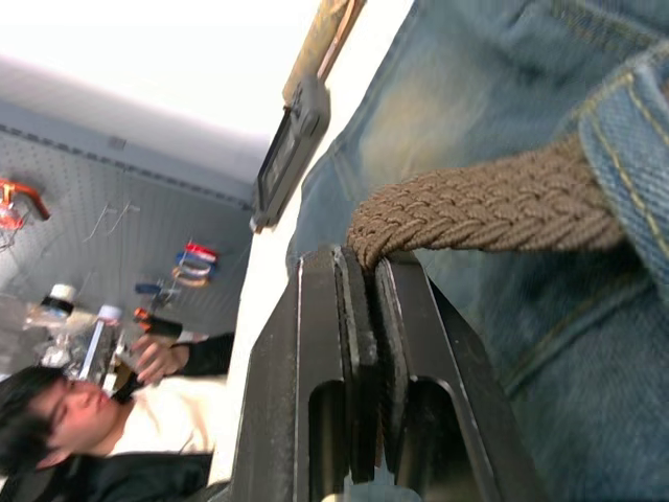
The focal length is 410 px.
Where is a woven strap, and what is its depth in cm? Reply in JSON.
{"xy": [530, 201], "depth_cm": 6.9}
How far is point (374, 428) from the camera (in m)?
0.064
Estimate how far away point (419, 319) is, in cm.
6.4
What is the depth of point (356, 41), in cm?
45.8
